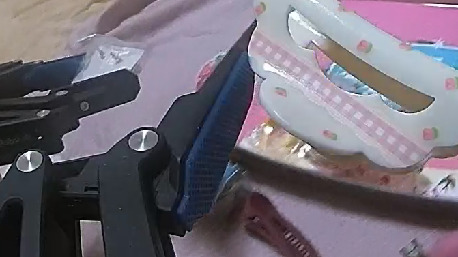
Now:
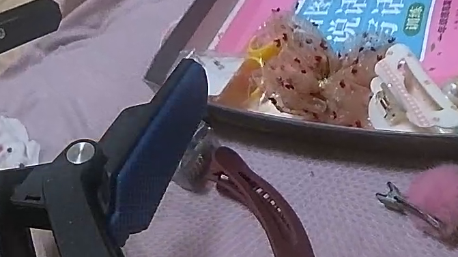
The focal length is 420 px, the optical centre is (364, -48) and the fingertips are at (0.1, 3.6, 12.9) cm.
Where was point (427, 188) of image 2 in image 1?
[448, 247]
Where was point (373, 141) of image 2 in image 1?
[399, 199]
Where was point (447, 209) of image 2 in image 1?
out of view
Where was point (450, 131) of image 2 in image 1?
out of view
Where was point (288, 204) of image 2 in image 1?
[315, 249]
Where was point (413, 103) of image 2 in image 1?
[440, 167]
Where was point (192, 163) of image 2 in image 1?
[224, 205]
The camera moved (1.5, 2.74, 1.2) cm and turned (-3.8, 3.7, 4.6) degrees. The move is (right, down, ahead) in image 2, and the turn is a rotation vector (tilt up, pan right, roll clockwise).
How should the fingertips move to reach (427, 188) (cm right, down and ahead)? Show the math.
Match in image 1: (448, 247)
Lens distortion: too large to triangulate
Estimated depth ≈ 18.8 cm
Right of the camera ≈ 3.2 cm
Down from the camera ≈ 12.0 cm
Offset = (right, down, depth) - fingertips = (3.2, 12.0, 18.8) - (0.1, 3.6, 12.9) = (3.1, 8.4, 5.9) cm
Between the fingers? no
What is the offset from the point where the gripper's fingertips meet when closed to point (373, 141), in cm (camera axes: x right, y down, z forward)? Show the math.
Match in image 1: (399, 199)
Lens distortion: too large to triangulate
Estimated depth ≈ 22.4 cm
Right of the camera ≈ 0.5 cm
Down from the camera ≈ 10.9 cm
Offset = (right, down, depth) - fingertips = (0.5, 10.9, 22.4) - (0.1, 3.6, 12.9) = (0.4, 7.3, 9.5) cm
Between the fingers? no
